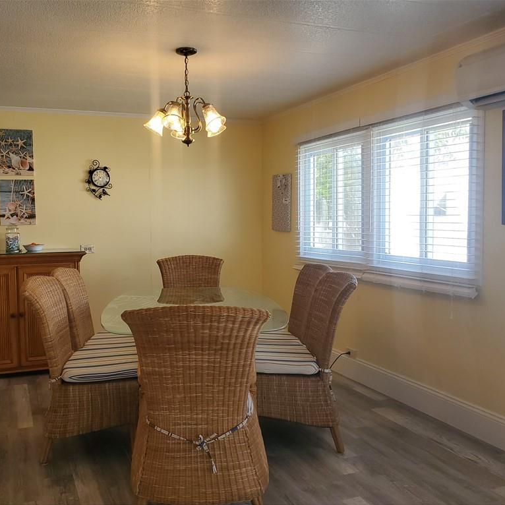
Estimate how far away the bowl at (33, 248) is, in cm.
411.5
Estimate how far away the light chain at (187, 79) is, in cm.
286.6
